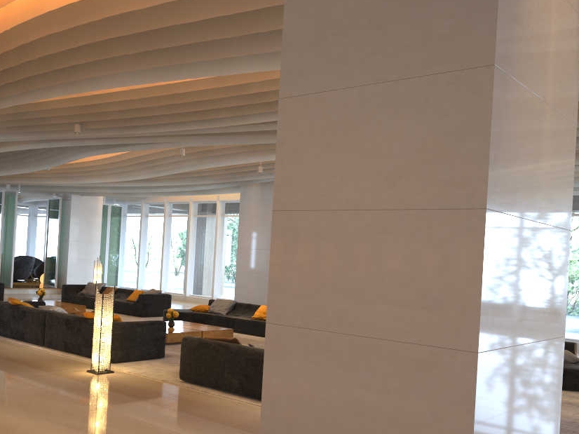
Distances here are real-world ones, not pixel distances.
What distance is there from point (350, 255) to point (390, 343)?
485mm

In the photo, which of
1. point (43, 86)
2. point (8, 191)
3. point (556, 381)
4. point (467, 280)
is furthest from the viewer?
point (8, 191)

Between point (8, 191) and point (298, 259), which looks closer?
point (298, 259)

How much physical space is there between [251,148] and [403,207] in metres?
9.23

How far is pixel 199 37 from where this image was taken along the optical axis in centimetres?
618

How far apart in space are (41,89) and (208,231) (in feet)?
43.6

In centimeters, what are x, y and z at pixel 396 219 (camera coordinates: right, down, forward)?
(51, 1, 296)

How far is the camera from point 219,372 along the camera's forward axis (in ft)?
23.9

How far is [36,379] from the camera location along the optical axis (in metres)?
7.51

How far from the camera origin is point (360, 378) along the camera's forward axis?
300cm

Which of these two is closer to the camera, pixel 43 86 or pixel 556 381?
pixel 556 381

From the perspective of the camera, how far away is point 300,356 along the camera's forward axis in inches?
128

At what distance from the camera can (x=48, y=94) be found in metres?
8.21

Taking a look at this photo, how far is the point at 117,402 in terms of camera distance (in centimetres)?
654

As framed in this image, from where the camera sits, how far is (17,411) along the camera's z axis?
6.01 metres

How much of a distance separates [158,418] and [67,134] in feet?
21.0

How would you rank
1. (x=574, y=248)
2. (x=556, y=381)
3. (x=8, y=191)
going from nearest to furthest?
(x=556, y=381), (x=574, y=248), (x=8, y=191)

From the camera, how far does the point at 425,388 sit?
2.77 m

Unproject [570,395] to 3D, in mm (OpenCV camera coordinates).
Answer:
(3791, 2399, 8108)

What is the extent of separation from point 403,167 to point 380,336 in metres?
0.81

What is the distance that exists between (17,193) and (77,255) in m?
2.89

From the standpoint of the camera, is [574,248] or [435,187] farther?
[574,248]

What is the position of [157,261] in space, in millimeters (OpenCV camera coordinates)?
(-4873, 1643, 23107)
